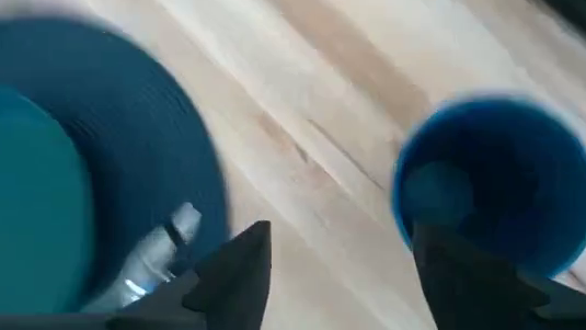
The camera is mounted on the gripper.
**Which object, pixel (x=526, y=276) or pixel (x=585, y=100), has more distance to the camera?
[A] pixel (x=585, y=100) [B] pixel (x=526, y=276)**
[A] pixel (x=585, y=100)

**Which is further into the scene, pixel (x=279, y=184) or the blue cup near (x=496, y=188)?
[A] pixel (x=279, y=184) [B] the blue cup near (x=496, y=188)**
[A] pixel (x=279, y=184)

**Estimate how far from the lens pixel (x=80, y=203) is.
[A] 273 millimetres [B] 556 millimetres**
[A] 273 millimetres

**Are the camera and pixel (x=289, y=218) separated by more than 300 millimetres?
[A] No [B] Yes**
[A] No

